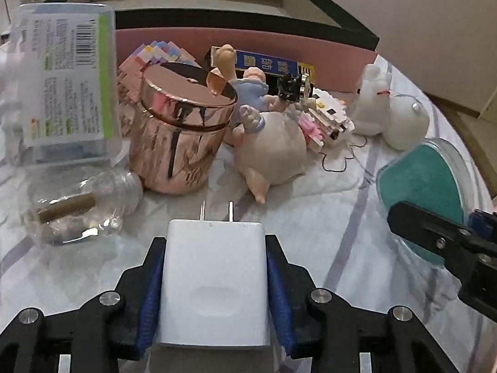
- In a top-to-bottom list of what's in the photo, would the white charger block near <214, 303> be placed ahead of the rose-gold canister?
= no
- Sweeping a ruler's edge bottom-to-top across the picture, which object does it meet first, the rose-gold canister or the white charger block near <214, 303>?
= the white charger block
